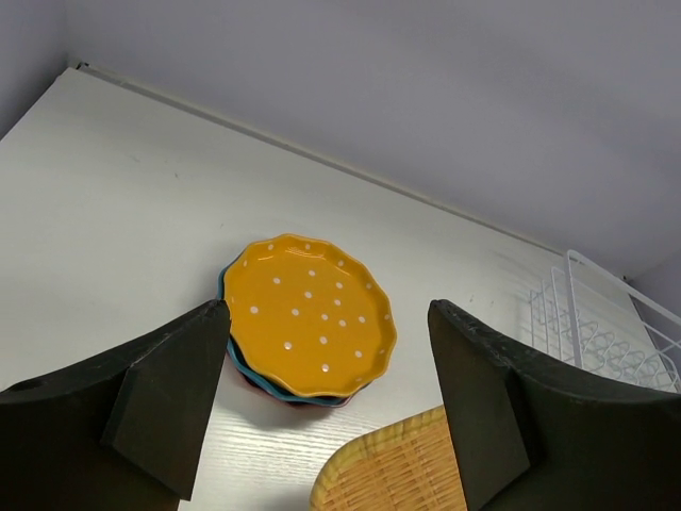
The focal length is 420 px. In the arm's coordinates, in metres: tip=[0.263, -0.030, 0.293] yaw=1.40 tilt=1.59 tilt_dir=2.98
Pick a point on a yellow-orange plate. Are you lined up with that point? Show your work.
Yellow-orange plate: at (313, 327)
Where the gripper would land if it went straight down: (198, 479)
Gap right in the image: about 0.081 m
Gap up in the image: about 0.146 m
Image right, in the arm's axes = (cos(yaw), sin(yaw)) = (cos(1.40), sin(1.40)) = (0.170, 0.985)
Image up, in the arm's axes = (-sin(yaw), cos(yaw)) = (-0.985, 0.170)
Move = gap right * image right + gap up * image up = 0.081 * (0.170, 0.985) + 0.146 * (-0.985, 0.170) = (-0.130, 0.105) m
Target = tip + move = (0.263, -0.030) + (-0.130, 0.105) = (0.133, 0.075) m
Distance to move = sqrt((-0.130)^2 + 0.105^2) = 0.167 m
Lined up (within 0.02 m)? 0.167 >= 0.02, so no
